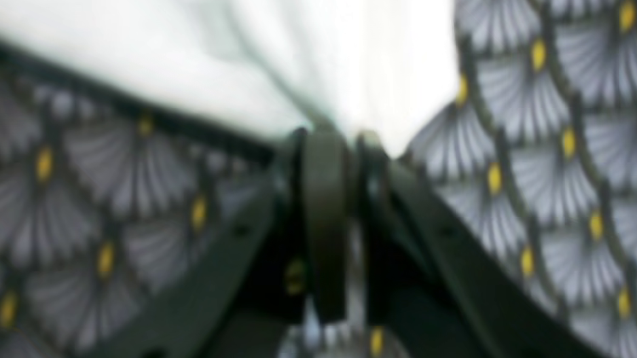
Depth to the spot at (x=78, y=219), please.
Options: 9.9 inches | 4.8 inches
4.8 inches
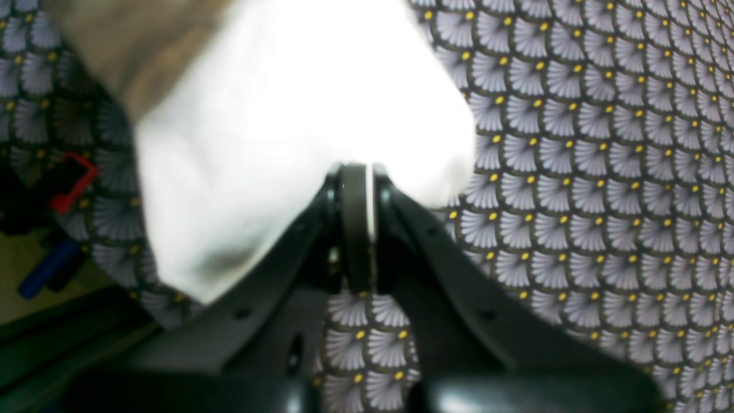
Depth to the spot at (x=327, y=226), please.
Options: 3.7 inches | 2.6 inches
3.7 inches
